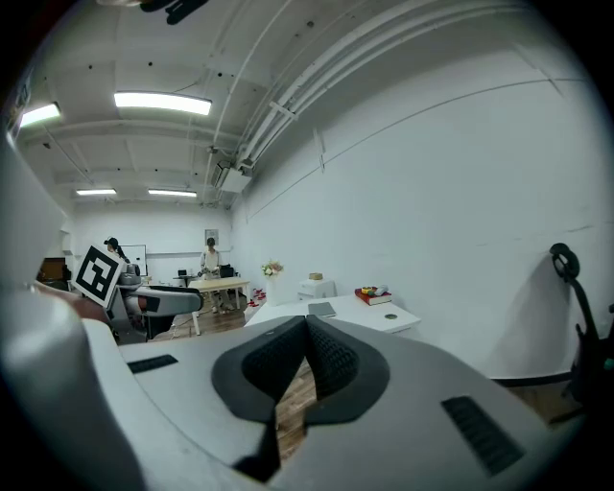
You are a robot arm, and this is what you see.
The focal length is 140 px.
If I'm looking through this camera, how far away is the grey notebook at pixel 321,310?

86.2 cm.

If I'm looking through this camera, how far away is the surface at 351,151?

130.9 cm.

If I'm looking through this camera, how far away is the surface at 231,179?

296.7 cm.

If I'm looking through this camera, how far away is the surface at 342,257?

144.7 cm.

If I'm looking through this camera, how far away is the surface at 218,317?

264.7 cm.

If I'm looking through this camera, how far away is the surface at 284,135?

234.3 cm.

